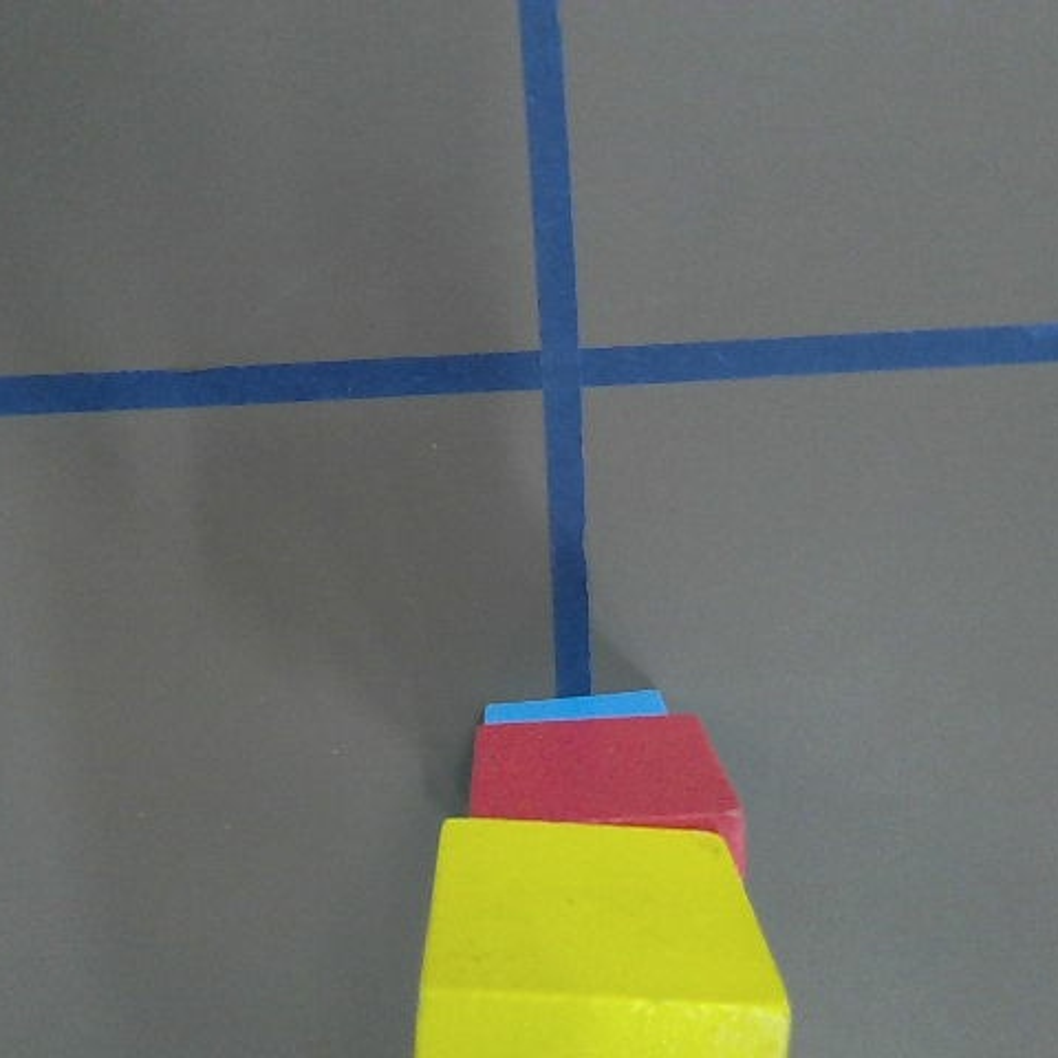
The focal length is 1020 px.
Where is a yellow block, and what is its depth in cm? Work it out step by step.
Location: (583, 942)
Edges: (428, 937), (761, 937)
Apparent size = 761 - 428 = 333 px
True size ~ 5.2 cm
Distance = focal length * true size / apparent size = 1020 * 5.2 / 333 = 15.9 cm
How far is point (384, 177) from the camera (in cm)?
26.1
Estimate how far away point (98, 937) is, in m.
0.279
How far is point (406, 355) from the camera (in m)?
0.266
